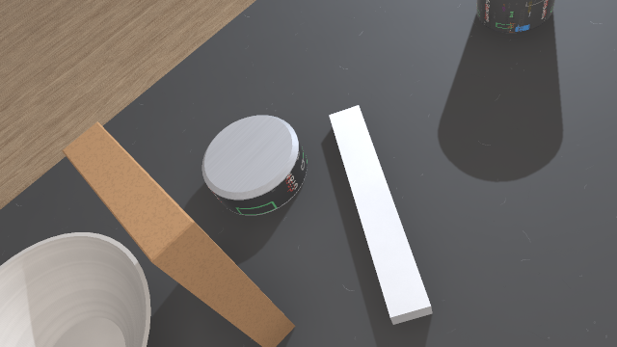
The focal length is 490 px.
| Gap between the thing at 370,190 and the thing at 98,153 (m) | 0.066 m |
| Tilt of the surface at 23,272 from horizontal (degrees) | 51 deg |
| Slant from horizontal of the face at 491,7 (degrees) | 90 deg |
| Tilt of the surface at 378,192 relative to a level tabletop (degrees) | 0 deg |
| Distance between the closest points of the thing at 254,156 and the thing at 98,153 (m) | 0.029 m |
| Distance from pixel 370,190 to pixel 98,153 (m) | 0.197 m |
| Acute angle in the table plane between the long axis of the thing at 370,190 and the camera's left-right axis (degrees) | 79 deg |
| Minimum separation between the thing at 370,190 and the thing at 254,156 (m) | 0.030 m |
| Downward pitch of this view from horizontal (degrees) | 53 deg |
